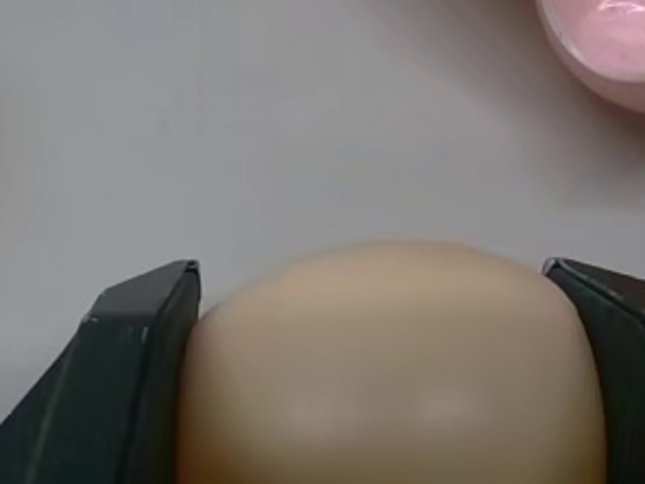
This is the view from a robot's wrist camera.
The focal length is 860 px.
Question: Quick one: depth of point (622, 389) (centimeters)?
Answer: 8.2 cm

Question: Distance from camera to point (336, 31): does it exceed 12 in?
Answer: no

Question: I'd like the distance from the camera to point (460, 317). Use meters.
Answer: 0.084 m

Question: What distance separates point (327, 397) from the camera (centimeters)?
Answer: 8.0 cm

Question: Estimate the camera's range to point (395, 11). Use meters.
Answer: 0.141 m

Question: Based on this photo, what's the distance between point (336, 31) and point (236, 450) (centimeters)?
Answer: 7.9 cm

